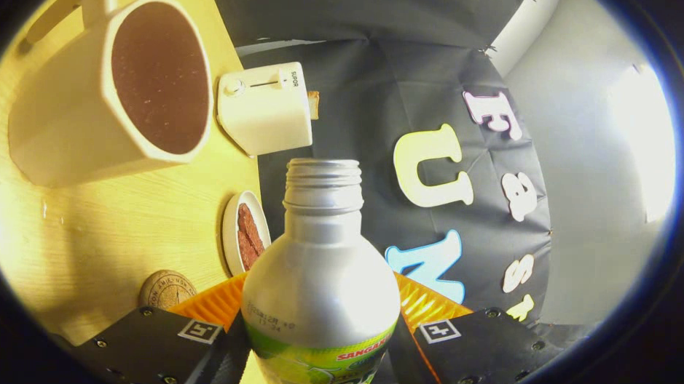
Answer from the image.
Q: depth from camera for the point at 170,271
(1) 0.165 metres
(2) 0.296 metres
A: (1) 0.165 metres
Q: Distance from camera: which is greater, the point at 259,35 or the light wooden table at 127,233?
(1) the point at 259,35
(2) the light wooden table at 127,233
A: (1) the point at 259,35
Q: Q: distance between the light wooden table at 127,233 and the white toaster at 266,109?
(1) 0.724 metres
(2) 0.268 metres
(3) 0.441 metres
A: (2) 0.268 metres
